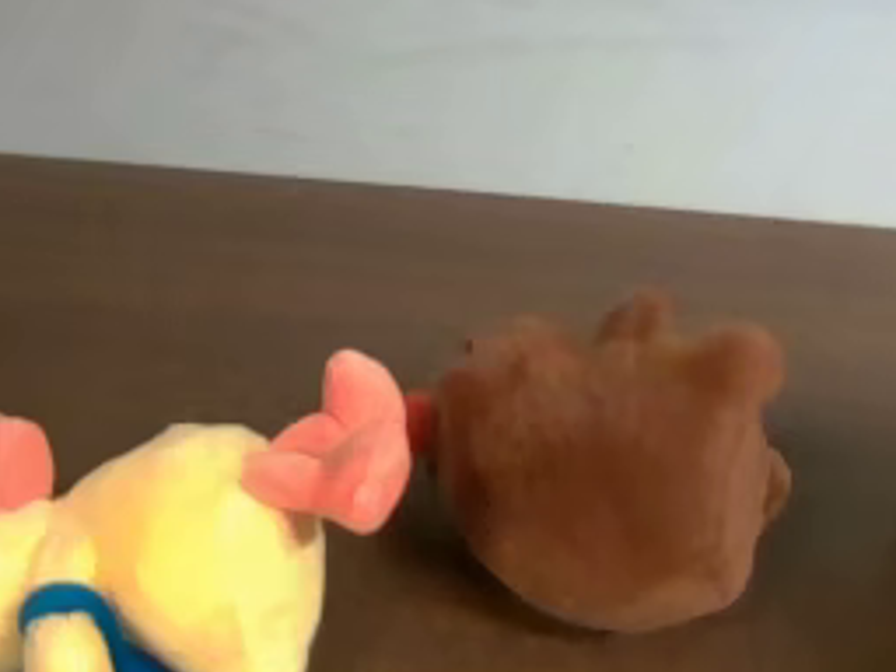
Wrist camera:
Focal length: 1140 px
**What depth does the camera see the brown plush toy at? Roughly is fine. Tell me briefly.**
The depth is 0.33 metres.

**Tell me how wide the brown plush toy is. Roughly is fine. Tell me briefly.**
About 0.10 metres, judging by the image.

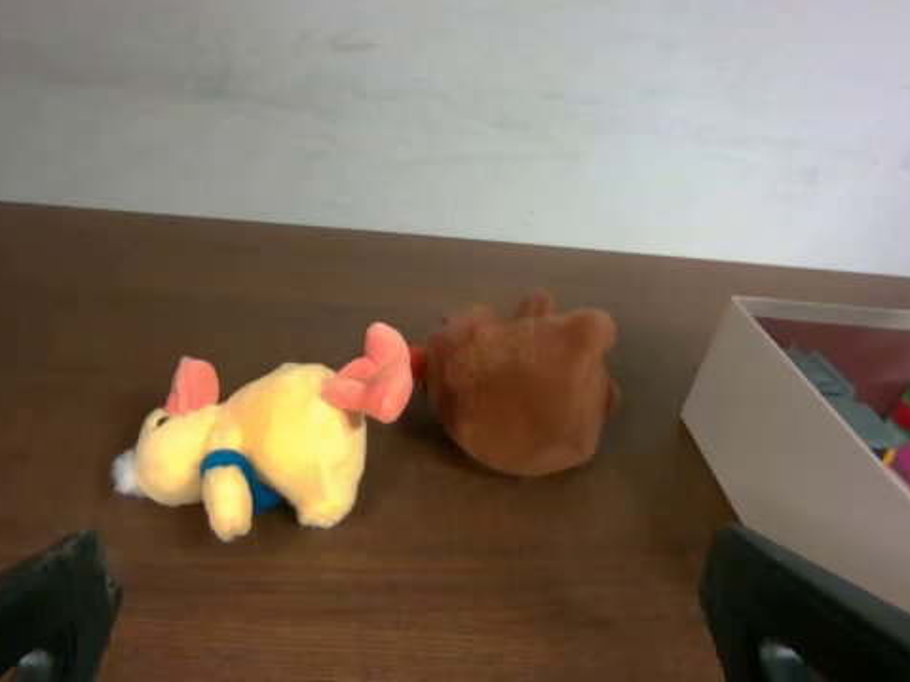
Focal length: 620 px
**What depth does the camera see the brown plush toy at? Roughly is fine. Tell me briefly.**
The depth is 0.33 metres.

